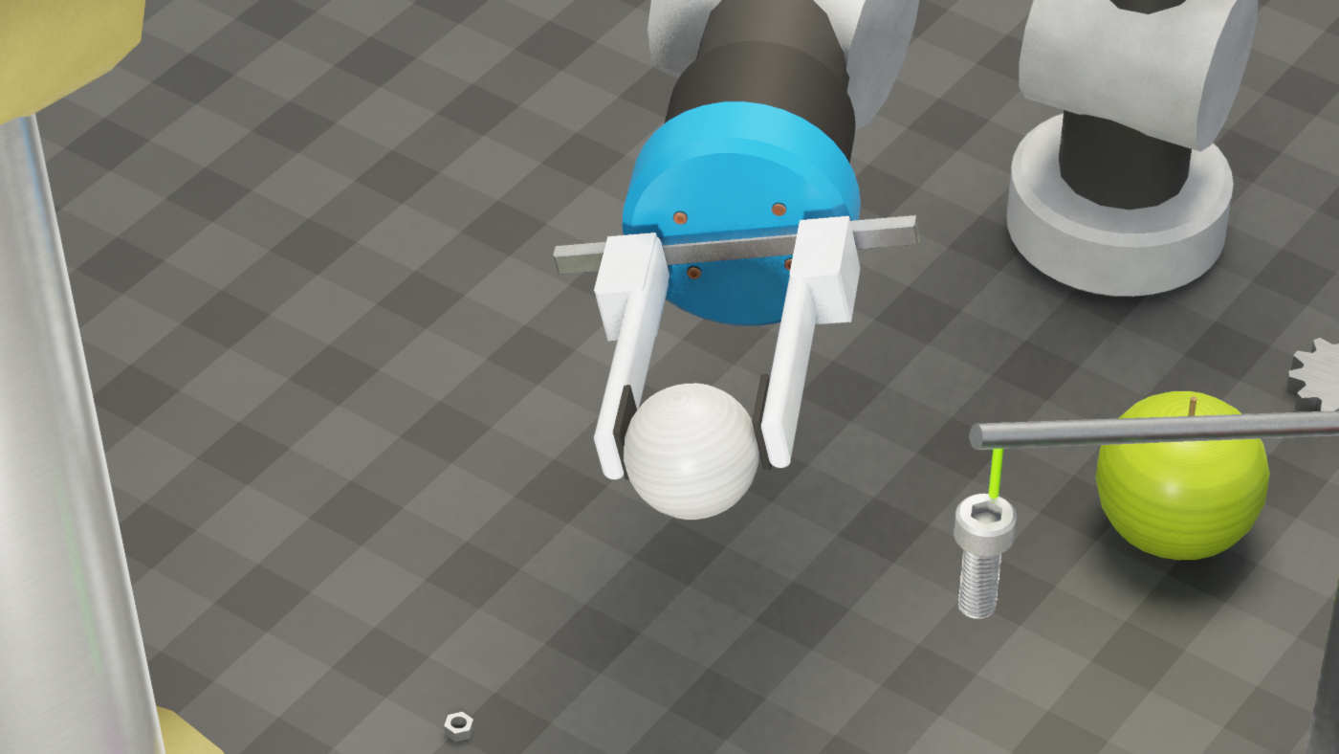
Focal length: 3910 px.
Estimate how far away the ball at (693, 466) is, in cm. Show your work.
Physical span ≈ 4.2 cm
Edge pixels: (674, 386), (706, 516)
Apparent span = √((706 − 674)² + (516 − 386)²) = 134 px
Distance from the camera = focal length × physical span / apparent span = 3910 × 4.2 / 134 = 122.6 cm
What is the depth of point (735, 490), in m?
1.221
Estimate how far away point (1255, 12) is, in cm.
162.0
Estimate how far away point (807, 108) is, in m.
1.332
